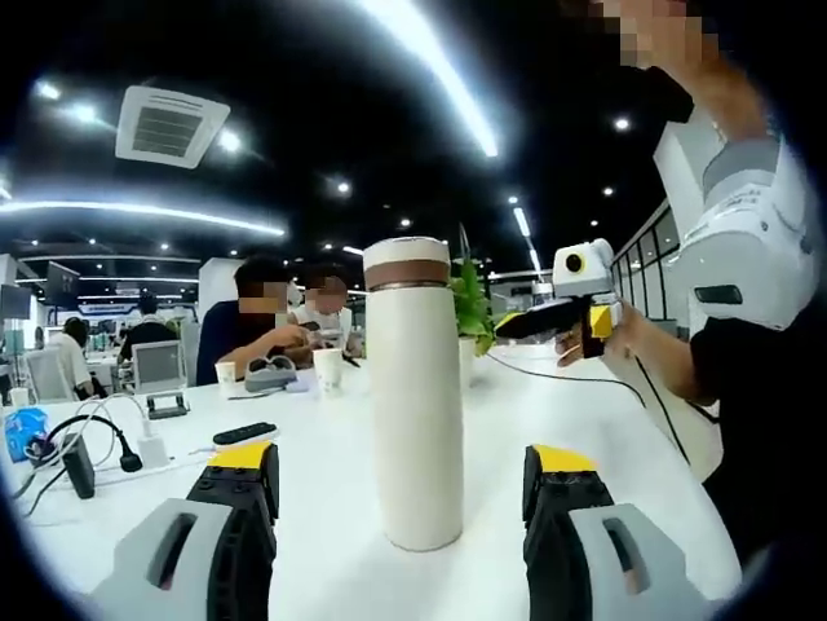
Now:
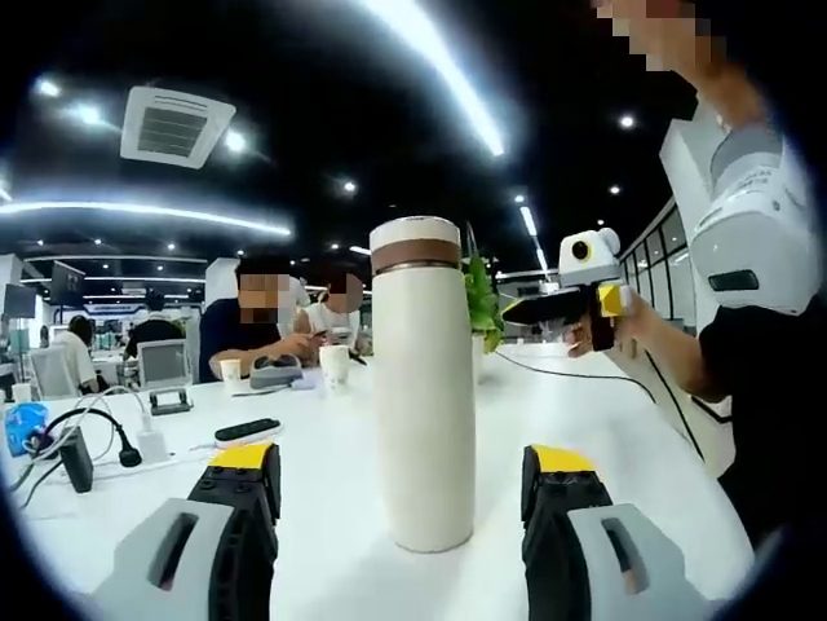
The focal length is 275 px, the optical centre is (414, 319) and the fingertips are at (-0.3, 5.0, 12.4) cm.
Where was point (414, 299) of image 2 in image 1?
[406, 317]
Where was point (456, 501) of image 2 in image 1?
[446, 502]
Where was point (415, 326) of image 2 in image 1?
[407, 342]
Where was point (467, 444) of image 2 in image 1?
[455, 448]
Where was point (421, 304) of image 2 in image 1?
[413, 321]
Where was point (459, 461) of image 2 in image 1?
[448, 465]
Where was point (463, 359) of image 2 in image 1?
[452, 371]
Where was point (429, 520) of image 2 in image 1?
[423, 521]
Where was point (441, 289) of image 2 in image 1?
[431, 306]
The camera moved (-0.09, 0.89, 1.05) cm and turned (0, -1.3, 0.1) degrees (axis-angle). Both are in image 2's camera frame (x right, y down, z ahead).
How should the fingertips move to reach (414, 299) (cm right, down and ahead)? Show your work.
Same point in image 1: (406, 317)
Lens distortion: small
Corrected for the turn = (406, 317) rotated by (0, 1.3, -0.1) degrees = (412, 317)
Shift in y = 317 - 299 = 18 px
Pixels from centre = 317 - 319 = -2 px
Depth = (focal length · move down - pixels from centre · move ahead) / shift = (275 · 0.89 - (-2) · 1.05) / 18 = (244.75 - (-2.1)) / 18 = 246.85 / 18 = 13.7 cm
Right of the camera = (x - centre x) · depth / focal length = (414 - 414) · 13.7 / 275 = 0.0 cm
Down from the camera = (y - centre y) · depth / focal length = (299 - 319) · 13.7 / 275 = -1.0 cm
Offset = (right, down, depth) - fingertips = (0.0, -1.0, 13.7) - (-0.3, 5.0, 12.4) = (0.3, -6.0, 1.3) cm
Between the fingers? no
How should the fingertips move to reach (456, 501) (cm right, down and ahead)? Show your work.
Same point in image 1: (446, 502)
Lens distortion: too large to triangulate
Depth by eye ≈ 14.7 cm
Right of the camera ≈ 2.7 cm
Down from the camera ≈ 11.7 cm
Offset = (right, down, depth) - fingertips = (2.7, 11.7, 14.7) - (-0.3, 5.0, 12.4) = (3.0, 6.7, 2.3) cm
Between the fingers? no
